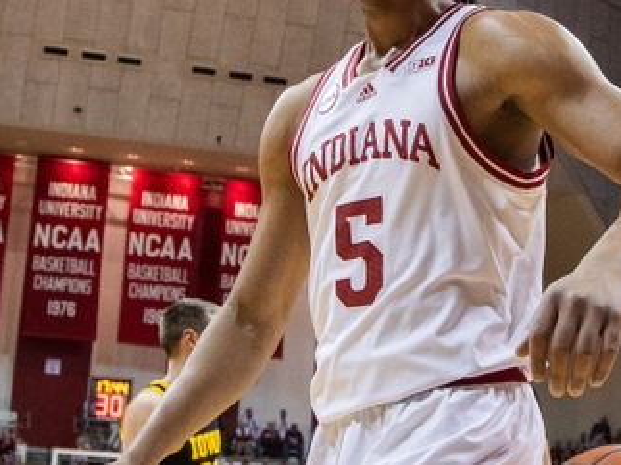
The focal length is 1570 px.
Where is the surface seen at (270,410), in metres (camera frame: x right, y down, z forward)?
(-0.78, 3.46, 30.78)

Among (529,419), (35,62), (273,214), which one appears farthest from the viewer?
(35,62)

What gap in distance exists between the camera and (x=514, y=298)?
2843mm

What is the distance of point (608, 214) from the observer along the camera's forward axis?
27.9 m

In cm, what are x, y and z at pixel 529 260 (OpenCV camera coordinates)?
(41, 5, 290)

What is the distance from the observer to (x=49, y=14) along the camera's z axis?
1062 inches

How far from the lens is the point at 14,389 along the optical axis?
30237mm

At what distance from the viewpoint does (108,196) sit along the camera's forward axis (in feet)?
100

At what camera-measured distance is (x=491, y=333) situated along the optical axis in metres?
2.76

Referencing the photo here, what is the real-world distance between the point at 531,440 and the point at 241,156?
26.5m

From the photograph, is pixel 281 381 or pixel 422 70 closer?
pixel 422 70

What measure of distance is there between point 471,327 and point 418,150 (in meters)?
0.33

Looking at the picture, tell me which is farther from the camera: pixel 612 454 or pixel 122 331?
pixel 122 331

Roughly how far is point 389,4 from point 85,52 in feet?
82.1

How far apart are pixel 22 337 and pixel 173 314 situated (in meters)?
24.9

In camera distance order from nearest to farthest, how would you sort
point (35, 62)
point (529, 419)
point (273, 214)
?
point (529, 419) → point (273, 214) → point (35, 62)

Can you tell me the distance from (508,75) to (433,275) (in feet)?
1.23

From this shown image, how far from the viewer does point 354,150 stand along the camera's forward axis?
2.91 metres

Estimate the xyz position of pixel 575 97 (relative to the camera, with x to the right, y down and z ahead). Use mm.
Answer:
(451, -232, 2658)

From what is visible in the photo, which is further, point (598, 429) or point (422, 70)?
point (598, 429)

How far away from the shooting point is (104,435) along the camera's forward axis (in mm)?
28843

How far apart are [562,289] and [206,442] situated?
410cm

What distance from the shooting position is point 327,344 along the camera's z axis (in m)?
2.93
